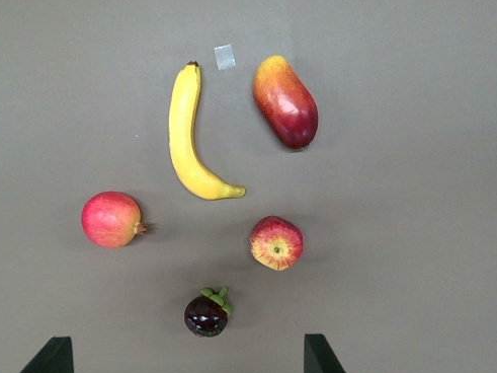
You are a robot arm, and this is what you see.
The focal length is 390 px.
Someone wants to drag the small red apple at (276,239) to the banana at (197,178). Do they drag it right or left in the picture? Left.
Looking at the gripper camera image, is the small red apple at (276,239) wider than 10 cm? Nope.
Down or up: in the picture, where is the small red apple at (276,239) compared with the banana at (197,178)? Down.
